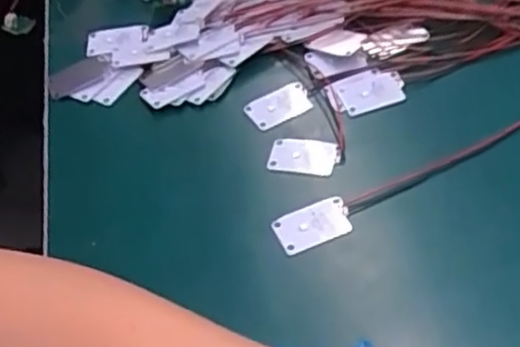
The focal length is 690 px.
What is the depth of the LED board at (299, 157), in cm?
38.6
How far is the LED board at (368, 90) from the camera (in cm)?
41.8
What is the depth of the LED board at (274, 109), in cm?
41.5
